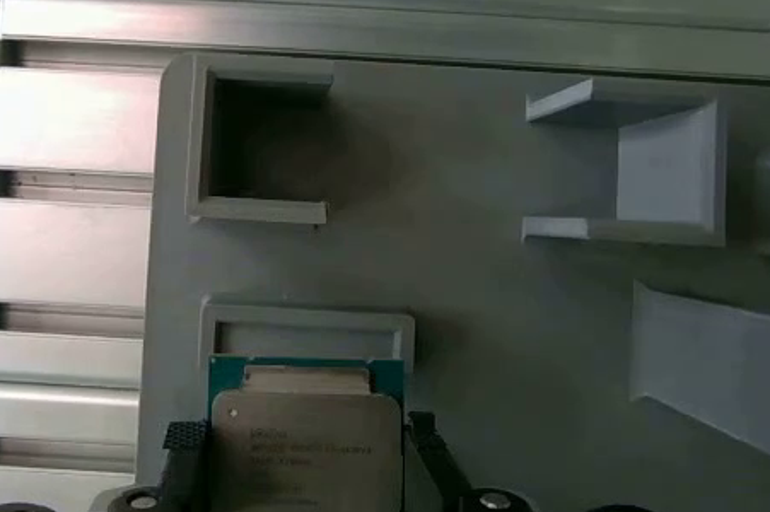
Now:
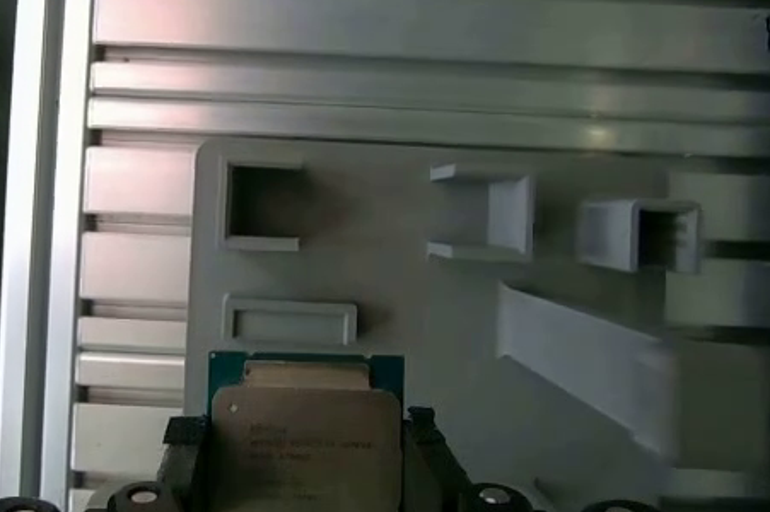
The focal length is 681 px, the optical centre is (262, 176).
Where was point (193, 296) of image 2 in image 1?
[153, 298]
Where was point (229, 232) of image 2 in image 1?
[207, 190]
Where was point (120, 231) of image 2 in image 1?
[45, 198]
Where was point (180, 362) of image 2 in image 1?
[132, 401]
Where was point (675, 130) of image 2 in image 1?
out of view
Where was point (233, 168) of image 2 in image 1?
[215, 81]
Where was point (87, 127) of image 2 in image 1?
out of view
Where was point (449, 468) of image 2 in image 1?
on the gripper
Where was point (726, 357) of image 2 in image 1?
out of view
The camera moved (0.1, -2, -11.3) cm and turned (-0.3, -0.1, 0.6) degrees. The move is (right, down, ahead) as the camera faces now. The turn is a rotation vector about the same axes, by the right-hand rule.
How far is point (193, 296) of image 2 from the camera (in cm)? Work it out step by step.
Match in image 1: (153, 298)
Lens distortion: small
Without the rotation = (153, 298) rotated by (0.3, 0.1, -0.6) degrees = (156, 295)
Disparity in x = 156 - 193 = -37 px
Pixels from centre = 156 - 262 = -106 px
Depth = (focal length * move right - pixels from centre * move ahead) / disparity = (681 * 0.1 - (-106) * (-11.3)) / (-37) = (68.1 - 1197.8) / (-37) = -1129.7 / (-37) = 30.5 cm
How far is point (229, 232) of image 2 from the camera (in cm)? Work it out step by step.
Match in image 1: (207, 190)
Lens distortion: small
Without the rotation = (207, 190) rotated by (0.3, 0.1, -0.6) degrees = (208, 187)
Disparity in y = 187 - 232 = -45 px
Pixels from centre = 187 - 176 = 11 px
Depth = (focal length * move down - pixels from centre * move ahead) / disparity = (681 * (-2) - 11 * (-11.3)) / (-45) = (-1362 - (-124.3)) / (-45) = -1237.7 / (-45) = 27.5 cm
